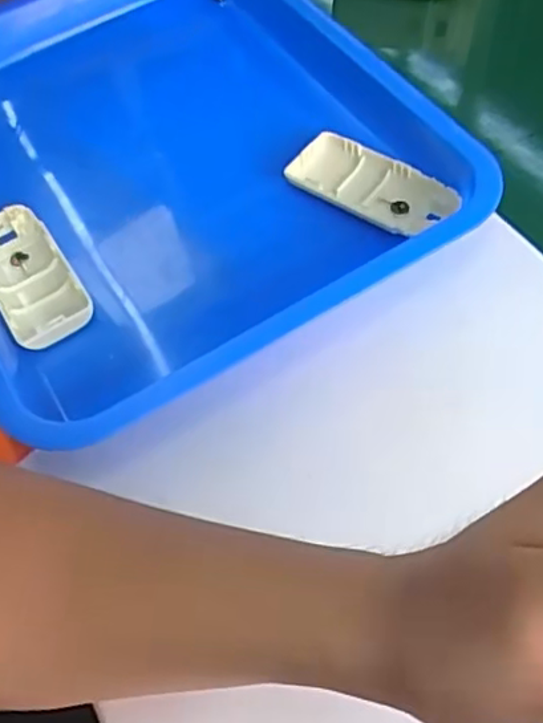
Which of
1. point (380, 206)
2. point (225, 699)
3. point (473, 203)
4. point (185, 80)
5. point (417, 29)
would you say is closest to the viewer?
point (225, 699)

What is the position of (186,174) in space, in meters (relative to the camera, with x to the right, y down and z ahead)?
(-0.088, -0.196, 0.792)

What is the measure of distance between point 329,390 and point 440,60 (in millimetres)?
361

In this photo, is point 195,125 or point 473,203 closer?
point 473,203

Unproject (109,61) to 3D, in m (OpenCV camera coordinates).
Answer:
(-0.149, -0.277, 0.697)

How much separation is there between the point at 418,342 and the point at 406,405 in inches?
1.48

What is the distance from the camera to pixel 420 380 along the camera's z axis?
41.6 cm

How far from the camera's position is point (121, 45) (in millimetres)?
672

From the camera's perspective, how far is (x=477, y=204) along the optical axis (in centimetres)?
39.8

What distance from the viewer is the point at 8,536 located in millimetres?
297

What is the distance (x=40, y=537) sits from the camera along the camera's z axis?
0.965 ft

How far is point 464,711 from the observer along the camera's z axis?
196 mm

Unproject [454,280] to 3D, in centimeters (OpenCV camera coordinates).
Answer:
(9.9, -4.4, 40.4)

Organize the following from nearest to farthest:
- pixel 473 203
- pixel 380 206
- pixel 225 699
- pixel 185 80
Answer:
pixel 225 699 → pixel 473 203 → pixel 380 206 → pixel 185 80

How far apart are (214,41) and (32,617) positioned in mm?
475

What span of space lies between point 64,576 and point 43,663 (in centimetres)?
3.3

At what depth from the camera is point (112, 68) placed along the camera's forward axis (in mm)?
701

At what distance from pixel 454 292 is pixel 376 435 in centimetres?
9.3

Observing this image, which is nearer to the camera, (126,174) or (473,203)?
(473,203)

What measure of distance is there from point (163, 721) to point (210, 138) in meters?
0.549

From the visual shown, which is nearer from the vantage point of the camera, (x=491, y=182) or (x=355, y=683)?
(x=355, y=683)

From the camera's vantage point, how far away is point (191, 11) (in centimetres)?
61.1

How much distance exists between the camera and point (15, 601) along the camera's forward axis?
288mm
